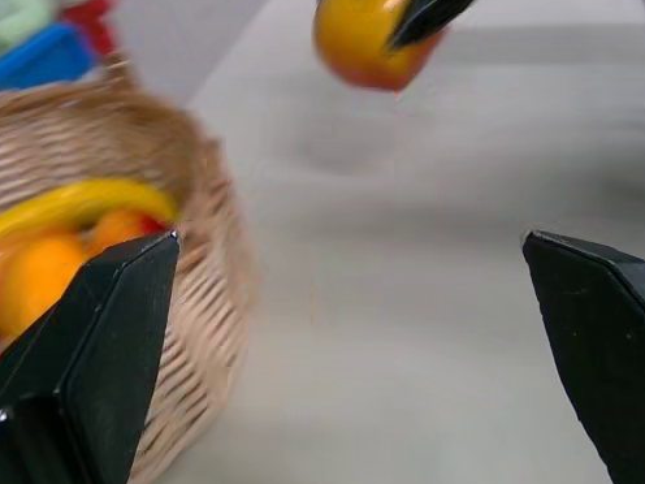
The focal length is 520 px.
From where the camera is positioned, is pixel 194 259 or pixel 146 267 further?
pixel 194 259

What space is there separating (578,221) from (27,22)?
0.507 m

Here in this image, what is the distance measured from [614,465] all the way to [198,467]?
0.632 ft

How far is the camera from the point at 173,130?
269mm

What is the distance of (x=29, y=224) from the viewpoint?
0.291 meters

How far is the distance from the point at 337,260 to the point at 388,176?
0.081m

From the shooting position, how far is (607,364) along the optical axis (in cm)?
7.7

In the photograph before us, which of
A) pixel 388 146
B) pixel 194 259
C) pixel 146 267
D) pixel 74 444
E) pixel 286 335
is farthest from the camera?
pixel 388 146

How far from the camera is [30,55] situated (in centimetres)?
45.8

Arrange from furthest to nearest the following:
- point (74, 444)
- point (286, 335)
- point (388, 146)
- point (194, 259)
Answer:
1. point (388, 146)
2. point (286, 335)
3. point (194, 259)
4. point (74, 444)

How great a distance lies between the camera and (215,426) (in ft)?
0.786

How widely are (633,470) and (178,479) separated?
200 millimetres

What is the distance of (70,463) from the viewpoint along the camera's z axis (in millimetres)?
64

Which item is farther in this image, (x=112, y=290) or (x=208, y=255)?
(x=208, y=255)

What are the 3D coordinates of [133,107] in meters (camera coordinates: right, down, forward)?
(-0.103, -0.074, 0.275)

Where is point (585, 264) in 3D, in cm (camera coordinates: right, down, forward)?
(4.2, 0.4, 8.2)

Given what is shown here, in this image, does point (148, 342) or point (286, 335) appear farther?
point (286, 335)

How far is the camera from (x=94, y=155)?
30.6 centimetres

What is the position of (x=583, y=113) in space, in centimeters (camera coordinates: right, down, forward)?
(19.1, -9.4, 37.4)

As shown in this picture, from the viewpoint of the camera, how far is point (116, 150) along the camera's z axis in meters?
0.301

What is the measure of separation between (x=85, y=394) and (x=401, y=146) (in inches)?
13.09

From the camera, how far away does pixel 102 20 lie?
0.238 meters

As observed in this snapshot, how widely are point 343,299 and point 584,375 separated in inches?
7.94
